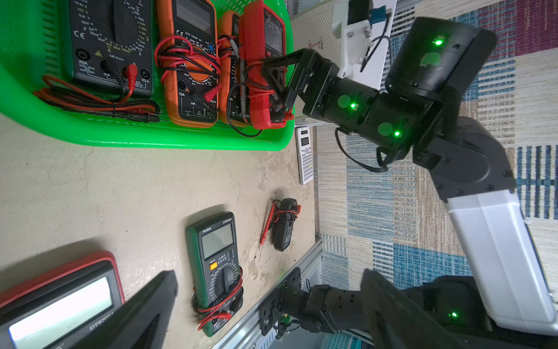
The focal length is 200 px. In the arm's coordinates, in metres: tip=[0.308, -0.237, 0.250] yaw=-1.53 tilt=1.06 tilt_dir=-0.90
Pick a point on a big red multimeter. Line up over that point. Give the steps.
Big red multimeter: pixel (59, 306)
Spot straight below the gripper: (106, 224)
Offset right in the image ≈ -0.038 m
Offset up in the image ≈ -0.057 m
Image right, in the arm's axes = (cos(yaw), sin(yaw)) = (cos(-1.53), sin(-1.53)) = (0.041, -0.999)
Image up, in the arm's axes = (-sin(yaw), cos(yaw)) = (0.999, 0.041)
Move = offset right × image right + offset up × image up = -0.038 × (0.041, -0.999) + (-0.057) × (0.999, 0.041) = (-0.059, 0.036) m
Target = tip + move = (0.308, -0.237) + (-0.059, 0.036) = (0.249, -0.201) m
Length of the move = √((-0.059)² + 0.036²) = 0.069 m
Already lined up (within 0.02 m)? 0.069 ≥ 0.02, so no
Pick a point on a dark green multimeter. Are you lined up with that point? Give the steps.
Dark green multimeter: pixel (210, 235)
Spot straight below the gripper: (106, 224)
Offset right in the image ≈ 0.126 m
Offset up in the image ≈ -0.033 m
Image right, in the arm's axes = (cos(yaw), sin(yaw)) = (cos(-1.53), sin(-1.53)) = (0.041, -0.999)
Image up, in the arm's axes = (-sin(yaw), cos(yaw)) = (0.999, 0.041)
Move = offset right × image right + offset up × image up = 0.126 × (0.041, -0.999) + (-0.033) × (0.999, 0.041) = (-0.028, -0.127) m
Target = tip + move = (0.308, -0.237) + (-0.028, -0.127) = (0.280, -0.364) m
Length of the move = √((-0.028)² + (-0.127)²) = 0.130 m
Lined up (within 0.02 m)? 0.130 ≥ 0.02, so no
